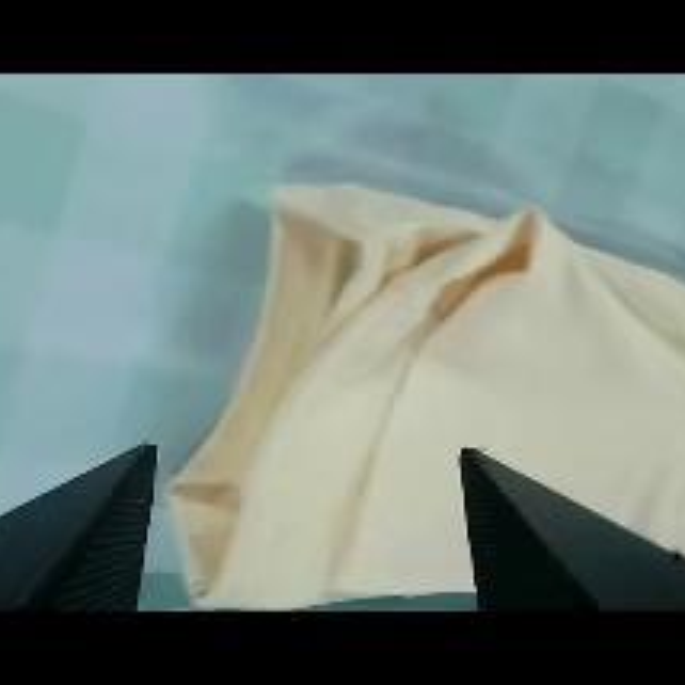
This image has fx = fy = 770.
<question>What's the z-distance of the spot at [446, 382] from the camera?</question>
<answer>338 mm</answer>
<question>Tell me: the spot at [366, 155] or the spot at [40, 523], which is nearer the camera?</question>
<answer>the spot at [40, 523]</answer>
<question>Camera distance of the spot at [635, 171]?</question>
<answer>350 mm</answer>
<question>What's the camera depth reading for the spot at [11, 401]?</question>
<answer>265 mm</answer>
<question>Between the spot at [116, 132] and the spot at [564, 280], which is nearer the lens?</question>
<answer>the spot at [116, 132]</answer>
